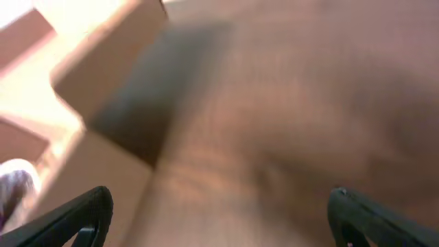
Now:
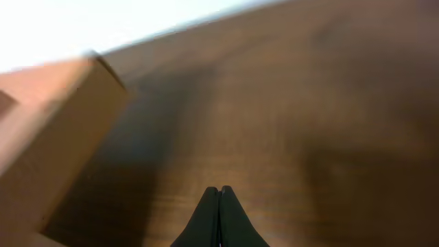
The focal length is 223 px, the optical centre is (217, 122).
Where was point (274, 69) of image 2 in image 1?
[280, 30]
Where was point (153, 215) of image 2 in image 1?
[173, 131]
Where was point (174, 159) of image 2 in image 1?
[192, 92]
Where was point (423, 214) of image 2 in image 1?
[374, 124]
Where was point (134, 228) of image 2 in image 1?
[155, 140]
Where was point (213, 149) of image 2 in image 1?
[226, 85]
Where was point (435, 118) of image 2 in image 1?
[394, 67]
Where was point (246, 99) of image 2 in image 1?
[256, 50]
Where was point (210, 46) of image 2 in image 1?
[227, 10]
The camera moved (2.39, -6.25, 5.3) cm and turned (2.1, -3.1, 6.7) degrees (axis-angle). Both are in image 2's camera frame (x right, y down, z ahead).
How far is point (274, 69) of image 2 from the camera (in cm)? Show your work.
In image 1: (280, 30)
Lens distortion: small
Corrected for the turn = (280, 30) rotated by (-2.1, 3.1, -6.7) degrees = (281, 31)
Shift in y = 31 - 69 = -38 px
Pixels from centre = 31 - 122 = -91 px
Depth = (focal length * move down - pixels from centre * move ahead) / shift = (223 * (-6.25) - (-91) * 5.3) / (-38) = (-1393.75 - (-482.3)) / (-38) = -911.45 / (-38) = 24.0 cm
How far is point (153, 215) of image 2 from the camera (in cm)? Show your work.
In image 1: (173, 131)
Lens distortion: small
Corrected for the turn = (173, 131) rotated by (-2.1, 3.1, -6.7) degrees = (187, 143)
Shift in y = 143 - 215 = -72 px
Pixels from centre = 143 - 122 = 21 px
Depth = (focal length * move down - pixels from centre * move ahead) / shift = (223 * (-6.25) - 21 * 5.3) / (-72) = (-1393.75 - 111.3) / (-72) = -1505.05 / (-72) = 20.9 cm
